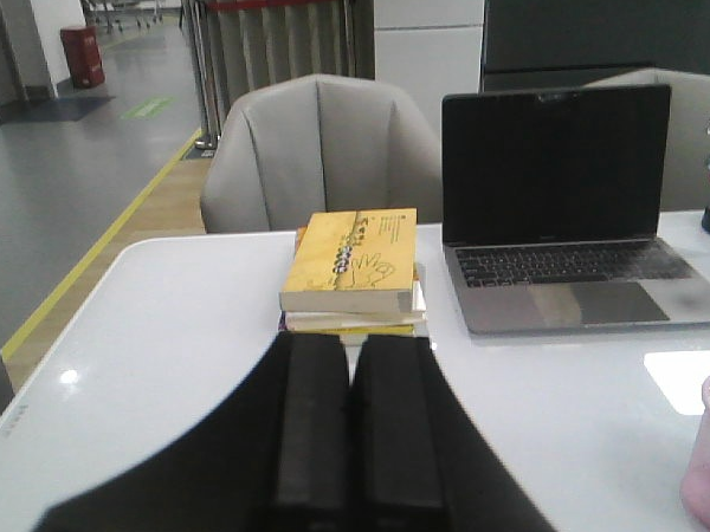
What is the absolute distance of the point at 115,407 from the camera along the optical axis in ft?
1.89

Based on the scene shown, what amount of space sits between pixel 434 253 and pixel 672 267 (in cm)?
30.0

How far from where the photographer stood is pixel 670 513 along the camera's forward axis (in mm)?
445

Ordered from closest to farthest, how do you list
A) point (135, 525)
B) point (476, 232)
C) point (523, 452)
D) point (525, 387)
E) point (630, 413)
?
point (135, 525)
point (523, 452)
point (630, 413)
point (525, 387)
point (476, 232)

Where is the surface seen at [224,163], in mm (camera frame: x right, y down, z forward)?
(-240, -188, 1061)

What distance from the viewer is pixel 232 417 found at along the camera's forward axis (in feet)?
0.28

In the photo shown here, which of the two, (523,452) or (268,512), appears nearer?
(268,512)

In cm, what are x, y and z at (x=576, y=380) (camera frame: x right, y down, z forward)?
(21.8, 11.2, 57.9)

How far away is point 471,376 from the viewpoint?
59.1 cm

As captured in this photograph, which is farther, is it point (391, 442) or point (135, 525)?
point (391, 442)

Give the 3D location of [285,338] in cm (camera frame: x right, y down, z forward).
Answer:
(-1.3, 1.4, 11.3)

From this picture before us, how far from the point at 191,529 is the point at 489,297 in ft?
2.17

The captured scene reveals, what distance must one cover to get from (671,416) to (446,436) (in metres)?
0.53

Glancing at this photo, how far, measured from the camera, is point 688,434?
51.0 centimetres

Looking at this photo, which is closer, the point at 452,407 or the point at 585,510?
the point at 452,407

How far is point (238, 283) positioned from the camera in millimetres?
778

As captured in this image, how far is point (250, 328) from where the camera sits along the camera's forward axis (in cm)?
68.5

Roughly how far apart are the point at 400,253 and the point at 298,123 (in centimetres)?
54.6

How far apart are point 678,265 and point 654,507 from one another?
0.39 m

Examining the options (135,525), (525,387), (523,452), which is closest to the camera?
(135,525)

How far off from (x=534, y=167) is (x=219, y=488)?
779mm

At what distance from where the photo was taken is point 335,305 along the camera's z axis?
2.071ft

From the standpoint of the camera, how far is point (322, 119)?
45.09 inches
